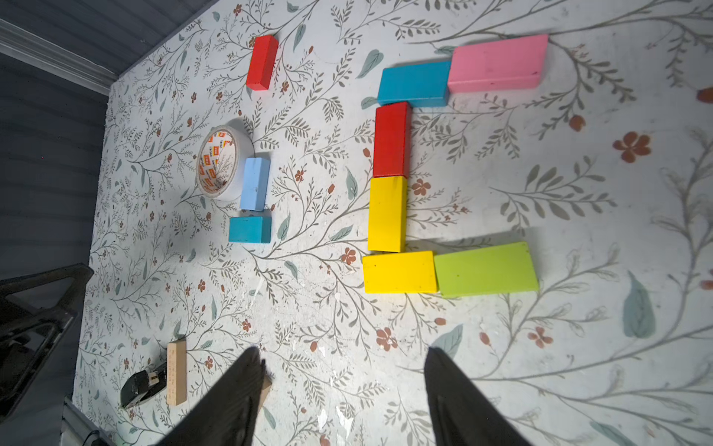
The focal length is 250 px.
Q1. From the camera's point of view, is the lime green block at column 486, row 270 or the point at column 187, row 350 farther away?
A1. the point at column 187, row 350

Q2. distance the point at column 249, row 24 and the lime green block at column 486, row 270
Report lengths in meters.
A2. 0.431 m

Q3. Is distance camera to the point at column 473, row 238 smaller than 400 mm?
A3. yes

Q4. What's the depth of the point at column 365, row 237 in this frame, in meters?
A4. 0.243 m

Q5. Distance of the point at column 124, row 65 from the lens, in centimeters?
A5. 62.0 cm

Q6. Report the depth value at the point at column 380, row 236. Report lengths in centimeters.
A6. 21.8 cm

